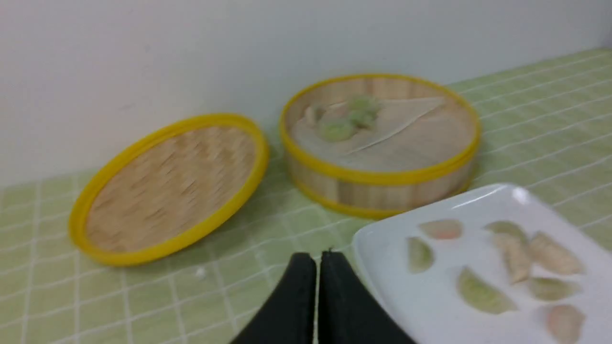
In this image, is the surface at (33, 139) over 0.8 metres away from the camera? No
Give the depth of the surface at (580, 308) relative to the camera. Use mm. I'd estimate 401 millimetres.
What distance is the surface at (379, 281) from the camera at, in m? I'd estimate 0.433 metres.
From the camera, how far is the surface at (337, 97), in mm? About 674 millimetres.
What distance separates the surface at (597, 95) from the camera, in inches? Looks like 28.4 inches.
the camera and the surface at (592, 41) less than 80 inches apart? Yes
